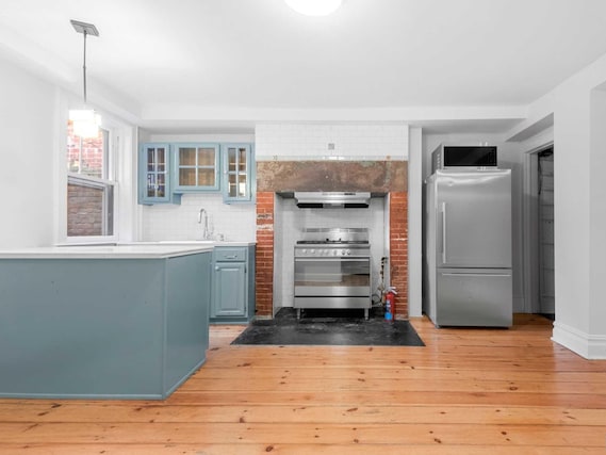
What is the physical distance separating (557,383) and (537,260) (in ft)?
8.92

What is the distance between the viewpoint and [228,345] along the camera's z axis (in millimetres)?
3526

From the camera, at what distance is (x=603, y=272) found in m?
3.04

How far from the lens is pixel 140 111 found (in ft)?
14.8

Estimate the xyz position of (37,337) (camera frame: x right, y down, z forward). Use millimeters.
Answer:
(-1725, 716, 2369)

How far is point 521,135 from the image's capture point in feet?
15.1

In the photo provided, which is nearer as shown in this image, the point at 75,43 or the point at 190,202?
the point at 75,43

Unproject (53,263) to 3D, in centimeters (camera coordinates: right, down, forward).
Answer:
(-163, 24, 237)

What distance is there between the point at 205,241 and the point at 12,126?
2.29 meters

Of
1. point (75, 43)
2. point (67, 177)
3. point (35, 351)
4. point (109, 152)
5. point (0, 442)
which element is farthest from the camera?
point (109, 152)

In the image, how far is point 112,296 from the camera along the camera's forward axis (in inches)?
93.0

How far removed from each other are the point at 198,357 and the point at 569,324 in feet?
11.4

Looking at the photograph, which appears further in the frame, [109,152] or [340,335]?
[109,152]

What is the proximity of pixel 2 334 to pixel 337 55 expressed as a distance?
10.6ft

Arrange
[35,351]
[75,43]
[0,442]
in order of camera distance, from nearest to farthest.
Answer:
[0,442] < [35,351] < [75,43]

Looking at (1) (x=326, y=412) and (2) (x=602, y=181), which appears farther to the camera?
(2) (x=602, y=181)

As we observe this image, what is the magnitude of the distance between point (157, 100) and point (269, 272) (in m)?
2.51

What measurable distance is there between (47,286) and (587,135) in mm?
4463

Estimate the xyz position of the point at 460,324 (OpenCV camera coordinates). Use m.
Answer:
(1.82, 1.12, 4.02)

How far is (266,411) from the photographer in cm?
221

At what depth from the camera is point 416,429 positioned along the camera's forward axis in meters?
1.98

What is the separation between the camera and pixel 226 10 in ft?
8.12

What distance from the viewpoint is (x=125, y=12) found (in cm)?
253
